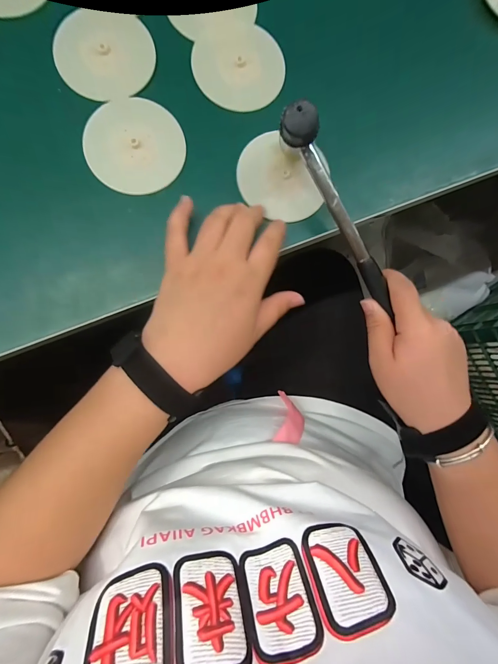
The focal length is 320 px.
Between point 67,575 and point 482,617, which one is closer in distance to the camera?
point 482,617

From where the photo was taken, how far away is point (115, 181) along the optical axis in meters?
0.278

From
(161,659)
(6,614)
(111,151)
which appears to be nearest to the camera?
(161,659)

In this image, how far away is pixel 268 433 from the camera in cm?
34.9

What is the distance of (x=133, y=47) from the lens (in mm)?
284

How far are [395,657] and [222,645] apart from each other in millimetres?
85

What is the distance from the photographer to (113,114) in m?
0.282

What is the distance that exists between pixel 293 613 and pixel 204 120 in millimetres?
380

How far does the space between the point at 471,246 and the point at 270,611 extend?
108.3cm

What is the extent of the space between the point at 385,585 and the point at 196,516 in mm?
124

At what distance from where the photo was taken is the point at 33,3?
0.283 m

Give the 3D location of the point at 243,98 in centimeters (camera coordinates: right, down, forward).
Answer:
(-0.5, -21.9, 29.6)

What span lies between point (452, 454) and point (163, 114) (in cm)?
38.9

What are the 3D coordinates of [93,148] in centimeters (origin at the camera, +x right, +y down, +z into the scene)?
(-13.6, -16.1, 27.8)

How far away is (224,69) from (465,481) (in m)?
0.437

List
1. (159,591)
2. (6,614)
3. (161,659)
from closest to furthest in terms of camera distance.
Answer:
(161,659), (159,591), (6,614)

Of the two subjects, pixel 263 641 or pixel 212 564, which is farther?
pixel 212 564

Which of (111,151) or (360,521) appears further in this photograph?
(111,151)

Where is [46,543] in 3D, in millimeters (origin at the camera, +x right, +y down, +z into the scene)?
(-140, 147, 219)

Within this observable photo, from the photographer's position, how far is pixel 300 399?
44.1 cm

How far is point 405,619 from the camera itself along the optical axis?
0.165 m

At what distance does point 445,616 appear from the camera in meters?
0.168

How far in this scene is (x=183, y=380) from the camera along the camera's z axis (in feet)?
0.739
